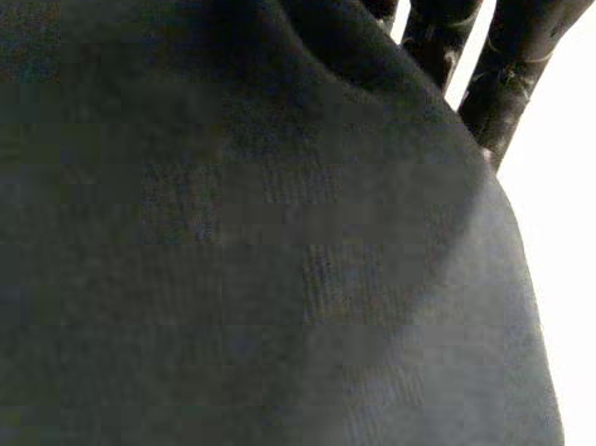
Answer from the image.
1. Is pixel x=553, y=163 out past 100 centimetres from the camera? Yes or no?
No
2. From the camera's point of view, which is nearer: pixel x=560, y=355 or pixel x=586, y=53?
Pixel x=560, y=355
3. How far is pixel x=584, y=25 from where the picture was taken, in centimeters?
About 65.1 centimetres
